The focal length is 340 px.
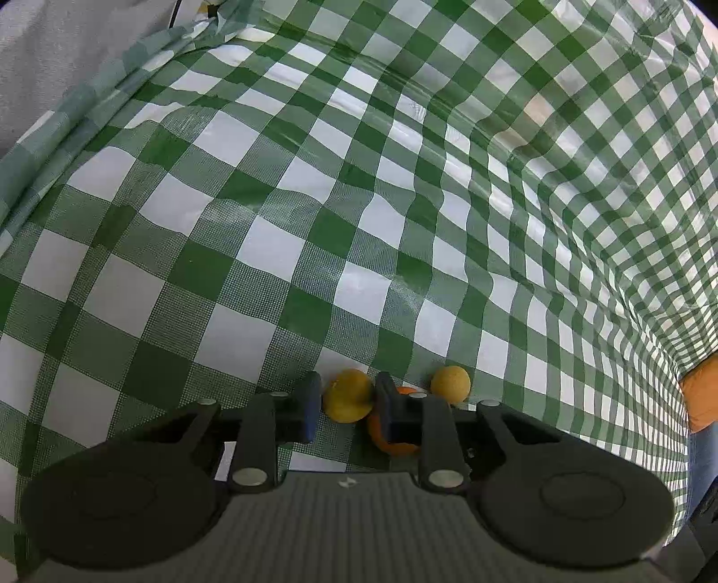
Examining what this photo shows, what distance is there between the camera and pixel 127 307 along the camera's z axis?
13.0cm

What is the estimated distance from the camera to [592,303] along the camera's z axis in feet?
1.147

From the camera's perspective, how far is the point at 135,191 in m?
0.145

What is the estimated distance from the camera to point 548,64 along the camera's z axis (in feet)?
0.798

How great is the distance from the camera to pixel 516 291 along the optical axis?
274 mm

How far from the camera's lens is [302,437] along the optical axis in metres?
0.097

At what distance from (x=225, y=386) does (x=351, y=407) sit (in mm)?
61

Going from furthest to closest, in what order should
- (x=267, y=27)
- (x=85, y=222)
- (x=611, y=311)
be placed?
(x=611, y=311), (x=267, y=27), (x=85, y=222)

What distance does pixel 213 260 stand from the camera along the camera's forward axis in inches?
6.29

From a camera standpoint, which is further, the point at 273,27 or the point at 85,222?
the point at 273,27

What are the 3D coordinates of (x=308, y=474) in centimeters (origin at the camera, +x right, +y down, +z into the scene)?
(-0.8, 3.6, 6.1)

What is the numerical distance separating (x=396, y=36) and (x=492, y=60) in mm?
104

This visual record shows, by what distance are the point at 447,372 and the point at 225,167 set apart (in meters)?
0.185

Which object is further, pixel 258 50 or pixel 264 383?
pixel 258 50

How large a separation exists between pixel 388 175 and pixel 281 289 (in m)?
0.134

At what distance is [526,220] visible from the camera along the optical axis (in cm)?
32.6

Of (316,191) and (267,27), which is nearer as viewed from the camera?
(316,191)

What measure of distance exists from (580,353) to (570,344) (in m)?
0.026

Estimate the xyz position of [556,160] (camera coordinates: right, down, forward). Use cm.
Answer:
(25.9, -17.4, 33.5)

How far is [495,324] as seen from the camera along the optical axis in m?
0.250

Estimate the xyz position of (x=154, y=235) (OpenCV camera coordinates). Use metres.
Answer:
(-0.099, -0.032, 0.146)

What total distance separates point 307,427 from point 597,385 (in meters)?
0.383

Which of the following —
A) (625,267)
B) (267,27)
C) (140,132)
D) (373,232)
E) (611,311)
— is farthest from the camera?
(625,267)
